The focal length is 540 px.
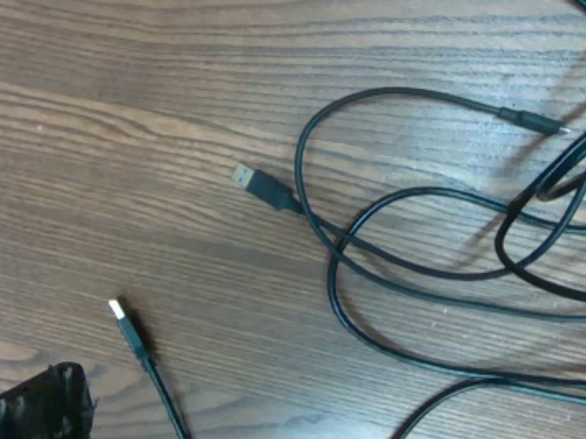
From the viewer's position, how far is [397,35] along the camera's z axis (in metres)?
0.306

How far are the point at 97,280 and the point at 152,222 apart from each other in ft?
0.165

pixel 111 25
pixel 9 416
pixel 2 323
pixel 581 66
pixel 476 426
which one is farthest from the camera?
pixel 2 323

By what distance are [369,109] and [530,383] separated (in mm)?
190

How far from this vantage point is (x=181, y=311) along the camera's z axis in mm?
340

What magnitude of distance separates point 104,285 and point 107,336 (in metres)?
0.032

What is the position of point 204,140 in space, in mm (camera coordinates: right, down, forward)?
(-52, -48, 330)

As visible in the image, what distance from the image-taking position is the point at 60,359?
1.166 feet

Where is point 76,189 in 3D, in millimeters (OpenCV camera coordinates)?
(-132, -19, 346)

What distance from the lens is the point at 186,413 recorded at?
34.4cm

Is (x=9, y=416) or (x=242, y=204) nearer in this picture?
(x=9, y=416)

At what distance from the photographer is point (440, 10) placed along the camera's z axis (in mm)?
301

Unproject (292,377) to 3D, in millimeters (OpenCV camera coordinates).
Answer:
(0, 96, 331)

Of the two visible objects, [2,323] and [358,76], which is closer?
[358,76]

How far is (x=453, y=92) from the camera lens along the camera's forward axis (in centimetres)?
30.3

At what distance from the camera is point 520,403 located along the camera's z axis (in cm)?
30.9

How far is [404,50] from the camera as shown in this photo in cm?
30.6

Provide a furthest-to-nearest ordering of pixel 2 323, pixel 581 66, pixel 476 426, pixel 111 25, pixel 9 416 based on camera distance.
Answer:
pixel 2 323
pixel 111 25
pixel 476 426
pixel 581 66
pixel 9 416

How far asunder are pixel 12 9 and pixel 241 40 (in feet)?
0.476

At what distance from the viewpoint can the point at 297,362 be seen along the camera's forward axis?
33.0cm

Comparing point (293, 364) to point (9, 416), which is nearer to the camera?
point (9, 416)

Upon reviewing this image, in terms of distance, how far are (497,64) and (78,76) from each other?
0.831 feet

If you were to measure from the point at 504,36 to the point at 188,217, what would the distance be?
21.6 centimetres
